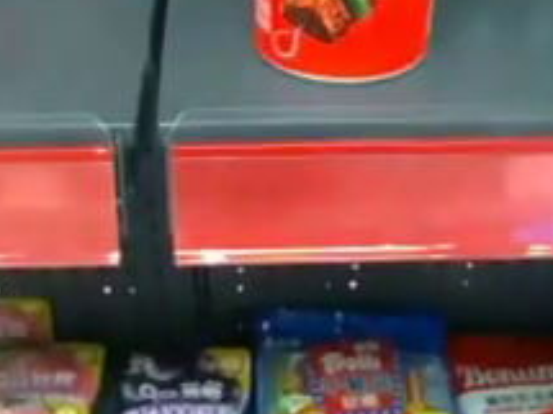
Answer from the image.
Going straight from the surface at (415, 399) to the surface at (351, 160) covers 43.2 cm.
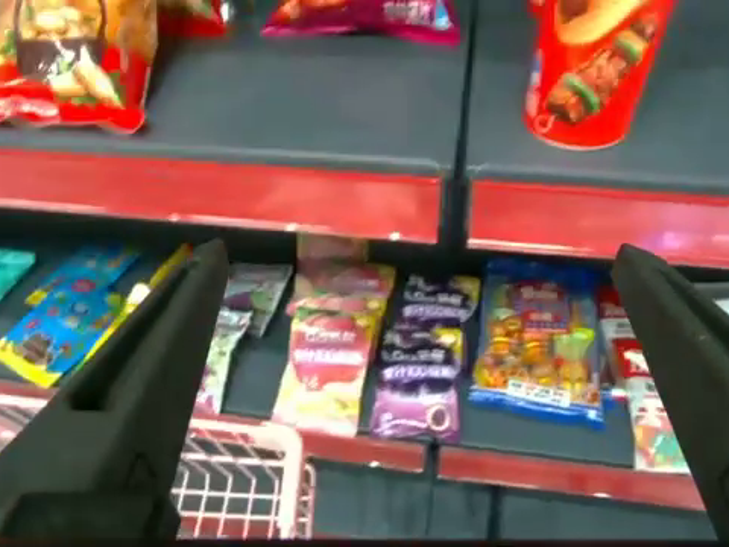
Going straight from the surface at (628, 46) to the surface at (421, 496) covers 86.9 cm.
